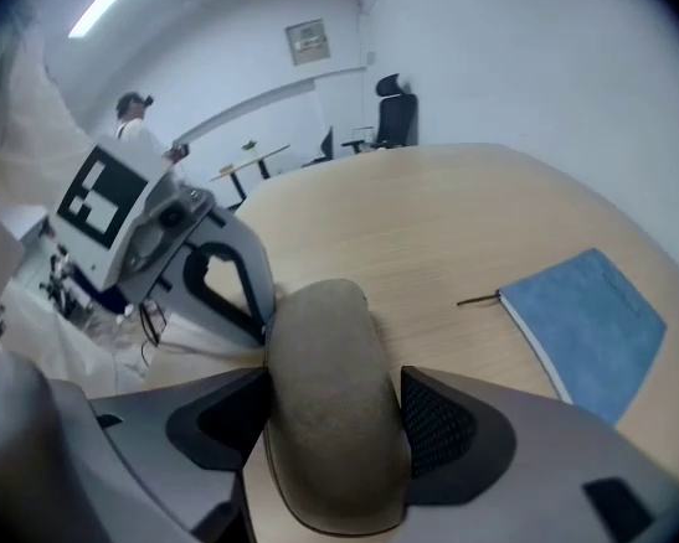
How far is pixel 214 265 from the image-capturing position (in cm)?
30.3

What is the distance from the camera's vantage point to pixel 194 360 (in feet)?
0.558

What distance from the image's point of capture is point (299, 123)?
1831 millimetres

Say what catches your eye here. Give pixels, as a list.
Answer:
- glasses case (328,362)

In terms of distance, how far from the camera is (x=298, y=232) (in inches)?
12.33

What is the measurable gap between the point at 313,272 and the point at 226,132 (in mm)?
2652

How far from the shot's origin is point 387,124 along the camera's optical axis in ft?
4.300

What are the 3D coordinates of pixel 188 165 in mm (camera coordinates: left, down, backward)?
(2055, -1452, -1956)

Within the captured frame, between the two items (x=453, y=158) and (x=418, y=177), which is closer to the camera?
(x=418, y=177)

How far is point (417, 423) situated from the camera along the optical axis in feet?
0.210

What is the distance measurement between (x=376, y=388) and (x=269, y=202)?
1.594ft

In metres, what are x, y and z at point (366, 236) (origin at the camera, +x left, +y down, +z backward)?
(-0.039, -0.050, -0.264)

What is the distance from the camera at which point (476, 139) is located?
669 millimetres

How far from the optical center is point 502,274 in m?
0.167

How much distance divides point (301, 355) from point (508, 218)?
334mm

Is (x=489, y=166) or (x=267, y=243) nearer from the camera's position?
(x=267, y=243)

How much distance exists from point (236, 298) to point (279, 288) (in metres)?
0.065

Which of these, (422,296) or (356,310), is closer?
(356,310)
